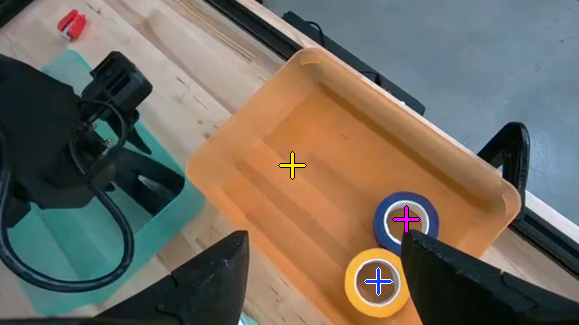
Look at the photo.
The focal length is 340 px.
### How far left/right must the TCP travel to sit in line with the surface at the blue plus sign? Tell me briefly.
6.9cm to the right.

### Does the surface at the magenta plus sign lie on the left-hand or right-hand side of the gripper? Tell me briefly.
Right!

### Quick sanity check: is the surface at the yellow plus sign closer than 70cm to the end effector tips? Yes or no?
Yes.

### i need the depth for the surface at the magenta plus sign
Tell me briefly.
Around 34.6cm.

